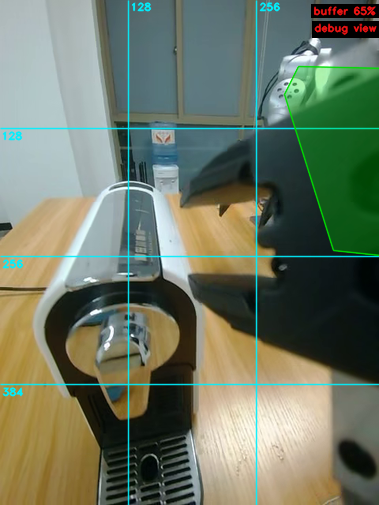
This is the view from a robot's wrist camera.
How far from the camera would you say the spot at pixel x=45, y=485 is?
~19.6 cm
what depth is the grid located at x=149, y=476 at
~19.1 cm
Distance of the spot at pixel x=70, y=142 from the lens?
~158.8 cm
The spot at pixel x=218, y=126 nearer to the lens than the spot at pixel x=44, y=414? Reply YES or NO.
NO
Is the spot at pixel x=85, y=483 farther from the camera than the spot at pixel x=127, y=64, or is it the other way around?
the spot at pixel x=127, y=64
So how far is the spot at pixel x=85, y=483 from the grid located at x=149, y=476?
~6.5 cm
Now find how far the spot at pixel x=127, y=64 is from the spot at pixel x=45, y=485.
~215.8 cm
